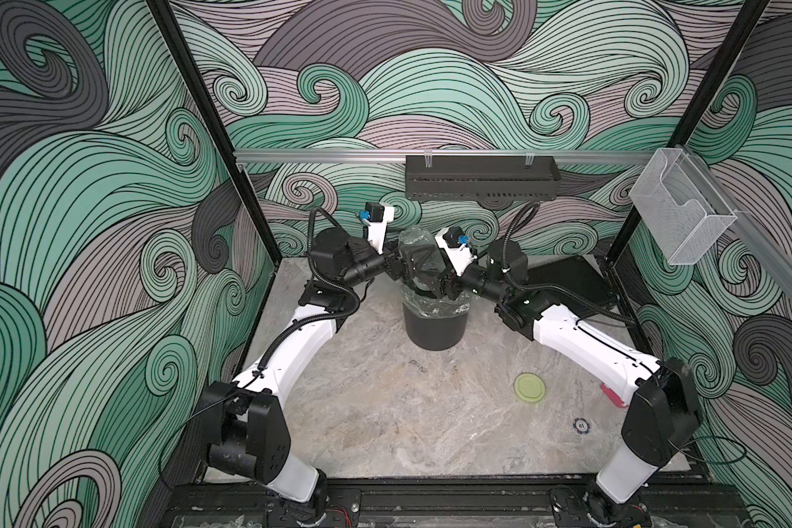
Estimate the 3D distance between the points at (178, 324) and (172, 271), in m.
0.123
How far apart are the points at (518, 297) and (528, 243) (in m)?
0.653
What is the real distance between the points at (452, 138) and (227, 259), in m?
0.708
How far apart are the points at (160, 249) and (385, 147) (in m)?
0.588
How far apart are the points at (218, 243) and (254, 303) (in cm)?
25.2
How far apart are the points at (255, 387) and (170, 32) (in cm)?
79.7
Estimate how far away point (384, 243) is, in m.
0.664
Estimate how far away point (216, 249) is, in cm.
93.2
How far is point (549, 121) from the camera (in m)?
0.914
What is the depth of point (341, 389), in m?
0.928
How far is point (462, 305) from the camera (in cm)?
80.9
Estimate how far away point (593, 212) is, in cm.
114.3
